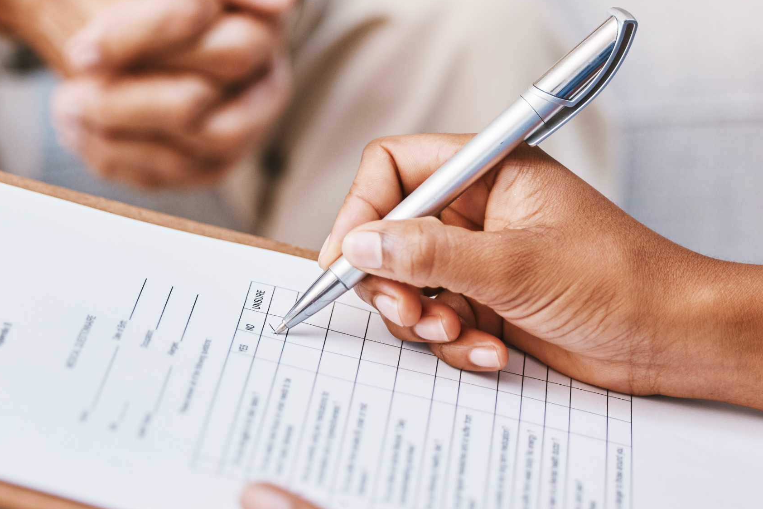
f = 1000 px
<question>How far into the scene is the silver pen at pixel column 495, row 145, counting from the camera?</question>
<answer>292 millimetres</answer>
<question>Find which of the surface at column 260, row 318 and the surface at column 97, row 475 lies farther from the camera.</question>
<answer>The surface at column 260, row 318</answer>
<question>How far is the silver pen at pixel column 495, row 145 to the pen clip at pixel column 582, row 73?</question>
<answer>32 millimetres</answer>
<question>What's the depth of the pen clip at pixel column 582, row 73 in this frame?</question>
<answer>287 millimetres</answer>
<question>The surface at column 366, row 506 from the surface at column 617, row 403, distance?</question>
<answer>87 millimetres</answer>
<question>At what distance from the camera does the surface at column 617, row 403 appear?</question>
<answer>297 millimetres</answer>
